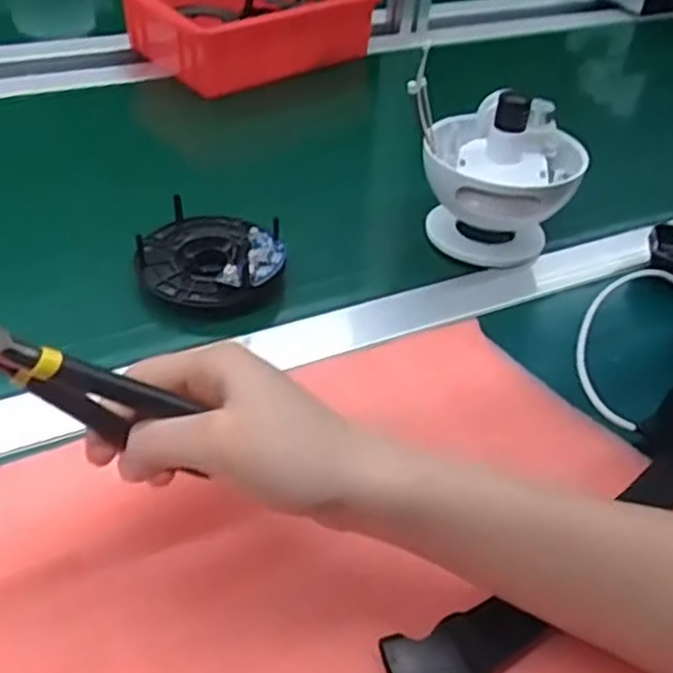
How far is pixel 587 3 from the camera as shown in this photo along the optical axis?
43.45 inches

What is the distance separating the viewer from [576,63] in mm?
1144

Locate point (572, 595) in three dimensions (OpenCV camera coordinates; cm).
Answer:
(9.9, 10.8, 29.9)

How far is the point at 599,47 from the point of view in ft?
3.57

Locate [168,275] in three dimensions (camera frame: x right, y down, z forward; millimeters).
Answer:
(-116, -42, 493)

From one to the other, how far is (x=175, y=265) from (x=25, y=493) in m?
0.20

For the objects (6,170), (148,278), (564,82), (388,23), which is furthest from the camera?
(564,82)

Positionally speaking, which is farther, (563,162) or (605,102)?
(605,102)

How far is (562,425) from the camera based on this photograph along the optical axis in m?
0.42

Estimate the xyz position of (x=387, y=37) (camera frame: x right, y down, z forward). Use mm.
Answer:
(66, -388, 927)

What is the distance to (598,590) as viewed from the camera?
299 millimetres

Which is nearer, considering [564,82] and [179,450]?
[179,450]

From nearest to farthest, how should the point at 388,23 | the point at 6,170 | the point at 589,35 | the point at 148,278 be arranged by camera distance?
1. the point at 148,278
2. the point at 6,170
3. the point at 388,23
4. the point at 589,35

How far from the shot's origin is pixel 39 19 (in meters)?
1.09

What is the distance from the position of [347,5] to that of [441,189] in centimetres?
33.2

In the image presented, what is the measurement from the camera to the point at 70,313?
728mm

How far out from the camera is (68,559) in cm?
33.0

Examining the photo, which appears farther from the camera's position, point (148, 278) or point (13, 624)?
point (148, 278)

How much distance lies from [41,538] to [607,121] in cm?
119.8

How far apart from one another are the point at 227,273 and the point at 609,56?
0.87 metres

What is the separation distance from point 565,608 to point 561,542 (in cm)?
2.9

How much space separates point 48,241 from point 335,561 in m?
0.52

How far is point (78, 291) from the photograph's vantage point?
2.386ft
